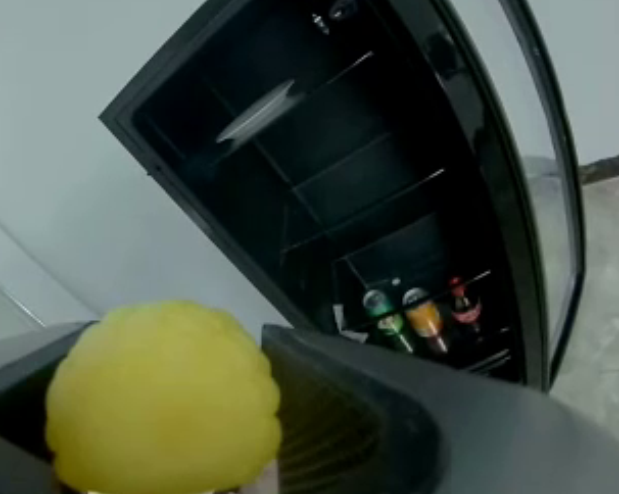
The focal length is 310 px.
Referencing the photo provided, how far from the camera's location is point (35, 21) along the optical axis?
18.12 inches

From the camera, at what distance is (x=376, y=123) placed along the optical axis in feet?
2.143

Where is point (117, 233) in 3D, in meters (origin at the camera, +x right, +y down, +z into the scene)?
(-0.474, -0.017, 0.681)

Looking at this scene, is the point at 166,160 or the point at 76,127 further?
the point at 76,127

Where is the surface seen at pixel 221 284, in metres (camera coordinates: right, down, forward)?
(-0.255, 0.120, 0.921)

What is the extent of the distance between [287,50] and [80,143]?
0.566 m

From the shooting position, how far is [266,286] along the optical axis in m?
0.519

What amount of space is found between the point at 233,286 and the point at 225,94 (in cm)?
60.6

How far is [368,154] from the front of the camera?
0.697 metres

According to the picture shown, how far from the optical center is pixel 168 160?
1.256 ft

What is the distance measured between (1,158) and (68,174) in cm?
17.4

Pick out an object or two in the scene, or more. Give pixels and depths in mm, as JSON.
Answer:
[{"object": "open black fridge", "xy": [354, 170], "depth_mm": 722}]

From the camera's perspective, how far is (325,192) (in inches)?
29.75

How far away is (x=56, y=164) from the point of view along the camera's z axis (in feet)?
1.813

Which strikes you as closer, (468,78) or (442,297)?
(468,78)

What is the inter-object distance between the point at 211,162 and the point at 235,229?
0.394 feet

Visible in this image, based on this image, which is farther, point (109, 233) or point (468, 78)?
point (109, 233)

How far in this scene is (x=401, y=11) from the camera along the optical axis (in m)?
0.250
